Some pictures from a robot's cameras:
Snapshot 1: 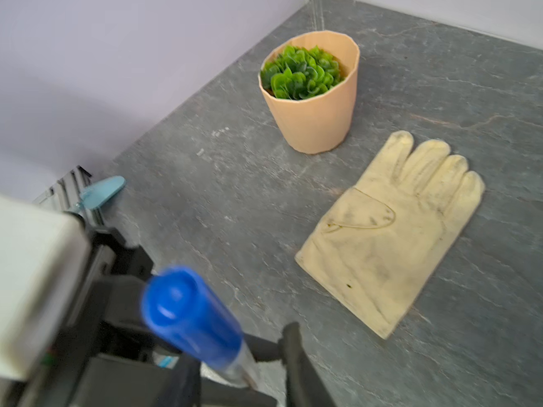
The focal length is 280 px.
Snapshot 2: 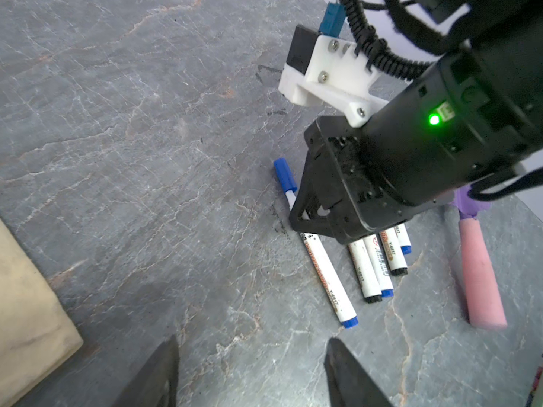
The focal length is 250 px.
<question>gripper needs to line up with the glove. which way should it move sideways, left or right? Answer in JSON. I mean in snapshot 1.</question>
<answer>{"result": "right"}</answer>
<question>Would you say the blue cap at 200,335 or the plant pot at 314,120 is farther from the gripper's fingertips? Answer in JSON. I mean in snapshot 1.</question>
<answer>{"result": "plant pot"}</answer>
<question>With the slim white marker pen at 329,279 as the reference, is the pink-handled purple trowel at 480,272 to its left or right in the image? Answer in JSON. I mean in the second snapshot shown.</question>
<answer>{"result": "right"}</answer>
